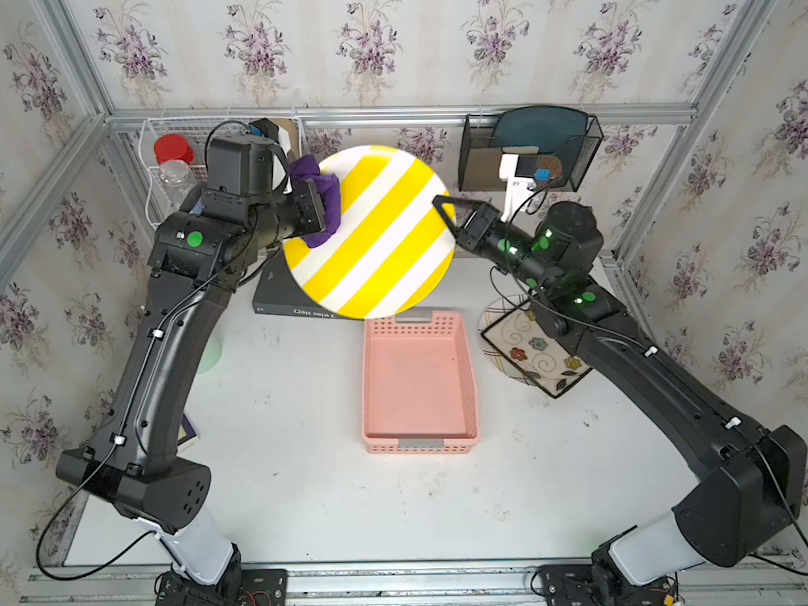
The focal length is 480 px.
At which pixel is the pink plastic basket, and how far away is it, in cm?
(411, 356), 103.8 cm
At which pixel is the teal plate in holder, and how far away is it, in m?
(551, 131), 0.939 m
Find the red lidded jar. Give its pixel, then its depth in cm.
(166, 147), 92.8 cm
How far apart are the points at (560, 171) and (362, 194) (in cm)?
50.7
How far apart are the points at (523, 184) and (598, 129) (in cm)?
42.4
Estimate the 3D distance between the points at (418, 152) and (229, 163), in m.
0.675
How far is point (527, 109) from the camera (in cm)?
90.5
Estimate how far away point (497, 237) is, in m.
0.621
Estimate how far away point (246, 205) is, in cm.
48.0
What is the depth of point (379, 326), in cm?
103.2
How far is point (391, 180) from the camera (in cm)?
69.5
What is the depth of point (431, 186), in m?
0.684
